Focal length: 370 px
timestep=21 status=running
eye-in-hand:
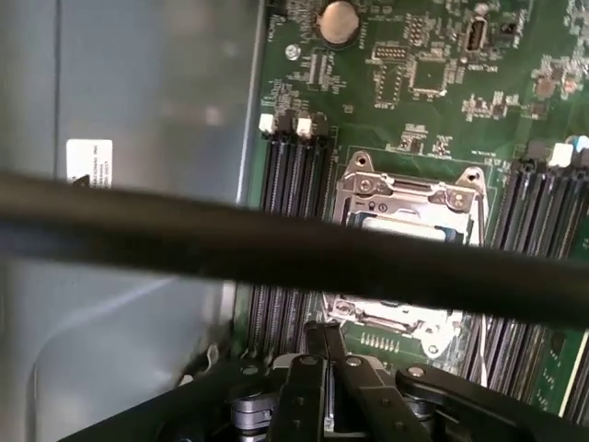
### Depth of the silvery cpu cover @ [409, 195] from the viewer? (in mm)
183 millimetres

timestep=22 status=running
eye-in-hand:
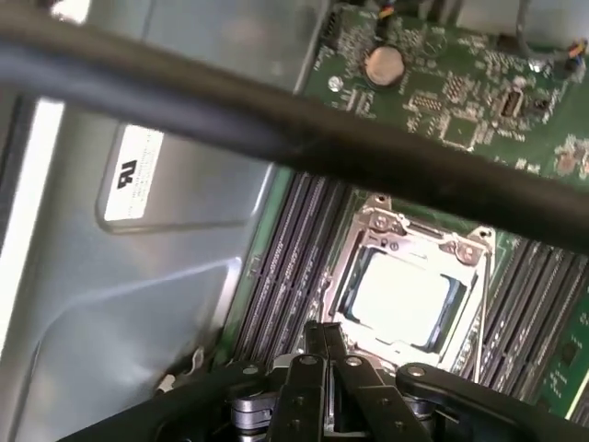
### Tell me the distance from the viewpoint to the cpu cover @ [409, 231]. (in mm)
189 millimetres

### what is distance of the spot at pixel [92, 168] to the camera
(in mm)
98 millimetres

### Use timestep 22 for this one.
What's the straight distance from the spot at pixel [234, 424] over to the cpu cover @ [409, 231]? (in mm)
127 millimetres

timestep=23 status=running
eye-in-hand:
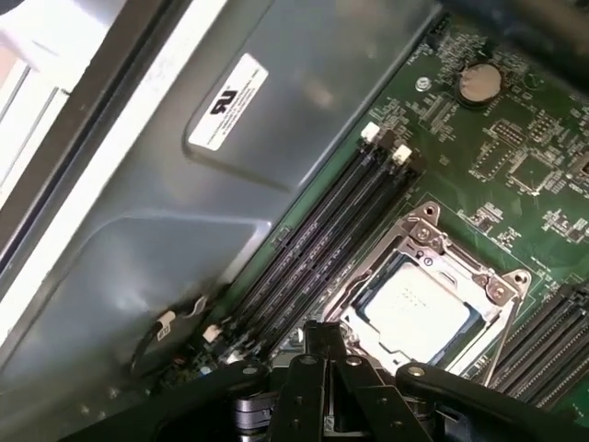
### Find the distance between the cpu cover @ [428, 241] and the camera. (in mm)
191 millimetres

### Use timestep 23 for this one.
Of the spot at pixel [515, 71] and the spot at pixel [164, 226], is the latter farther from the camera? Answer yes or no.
no

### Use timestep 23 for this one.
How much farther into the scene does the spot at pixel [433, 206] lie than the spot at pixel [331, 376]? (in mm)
75 millimetres

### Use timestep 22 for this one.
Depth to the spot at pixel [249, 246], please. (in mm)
222 millimetres

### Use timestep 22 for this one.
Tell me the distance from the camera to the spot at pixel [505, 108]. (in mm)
177 millimetres

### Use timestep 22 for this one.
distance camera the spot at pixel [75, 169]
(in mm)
93 millimetres

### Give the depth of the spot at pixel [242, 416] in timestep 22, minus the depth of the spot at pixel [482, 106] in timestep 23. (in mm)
-87 millimetres

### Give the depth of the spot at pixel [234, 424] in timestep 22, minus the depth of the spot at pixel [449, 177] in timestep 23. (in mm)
-90 millimetres

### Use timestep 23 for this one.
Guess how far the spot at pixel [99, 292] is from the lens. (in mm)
129 millimetres

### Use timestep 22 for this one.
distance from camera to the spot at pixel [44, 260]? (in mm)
94 millimetres

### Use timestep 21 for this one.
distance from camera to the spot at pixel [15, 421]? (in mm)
101 millimetres

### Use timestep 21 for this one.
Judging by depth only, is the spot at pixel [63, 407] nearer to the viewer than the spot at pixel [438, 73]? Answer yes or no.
yes

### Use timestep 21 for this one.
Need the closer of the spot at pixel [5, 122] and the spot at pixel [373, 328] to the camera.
the spot at pixel [5, 122]

